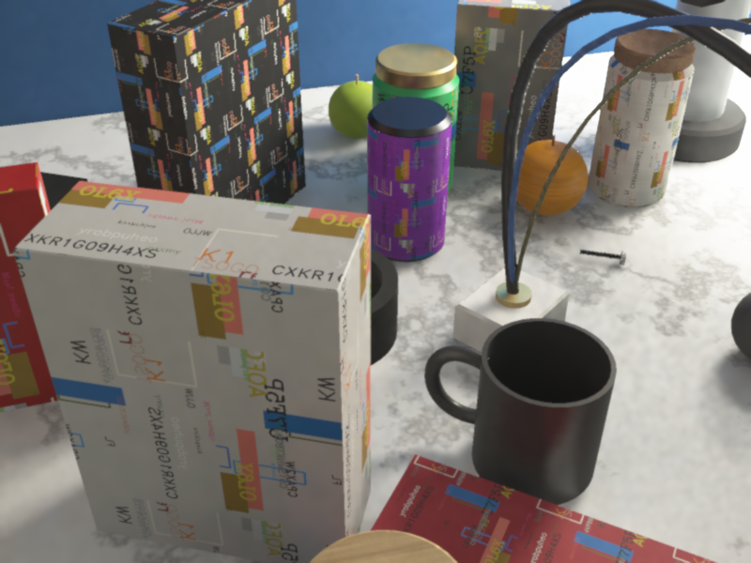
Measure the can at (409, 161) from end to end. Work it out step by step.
True size ~ 13.3 cm
Edge pixels: (409, 97), (409, 261)
Apparent size = 261 - 97 = 164 px
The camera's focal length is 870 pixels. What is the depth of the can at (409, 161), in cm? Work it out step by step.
Distance = focal length * true size / apparent size = 870 * 13.3 / 164 = 70.6 cm
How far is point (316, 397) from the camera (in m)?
0.401
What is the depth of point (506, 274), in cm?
62.2
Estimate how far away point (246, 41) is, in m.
0.672
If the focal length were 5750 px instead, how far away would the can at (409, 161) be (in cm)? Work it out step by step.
Distance = focal length * true size / apparent size = 5750 * 13.3 / 164 = 466.3 cm
